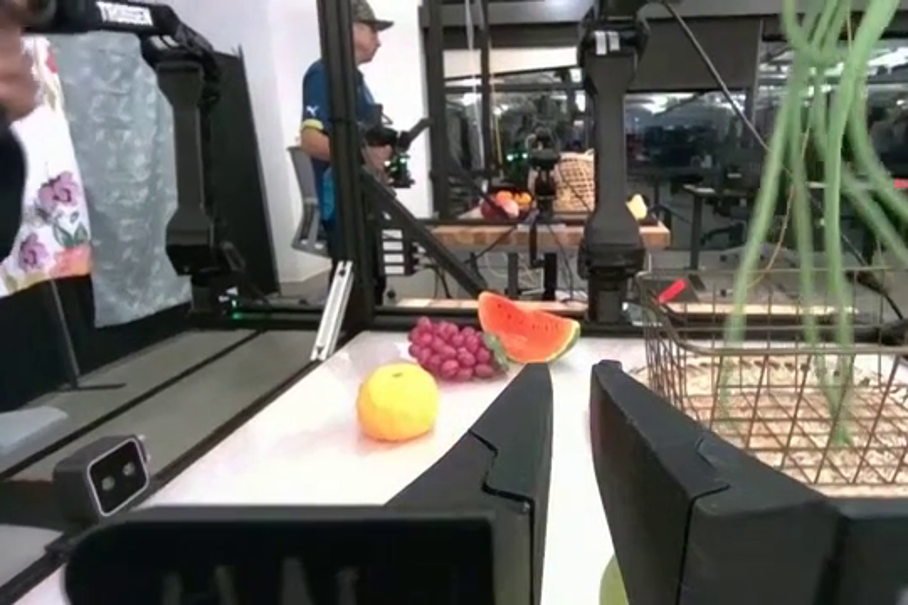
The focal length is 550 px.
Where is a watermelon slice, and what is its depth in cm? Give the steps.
Pixel: (537, 335)
Edge pixels: (514, 360), (530, 310)
Size in the image = sqrt((530 - 514)^2 + (360 - 310)^2) = 52 px
Real size: about 6.4 cm
Distance = focal length * real size / size in the image = 550 * 6.4 / 52 = 67.7 cm
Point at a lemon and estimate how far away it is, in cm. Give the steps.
Pixel: (399, 389)
Edge pixels: (357, 402), (438, 402)
Size in the image = 438 - 357 = 81 px
Real size: about 7.1 cm
Distance = focal length * real size / size in the image = 550 * 7.1 / 81 = 48.2 cm
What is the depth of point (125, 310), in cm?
309.7
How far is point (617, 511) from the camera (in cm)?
8.5
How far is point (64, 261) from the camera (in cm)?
279.5
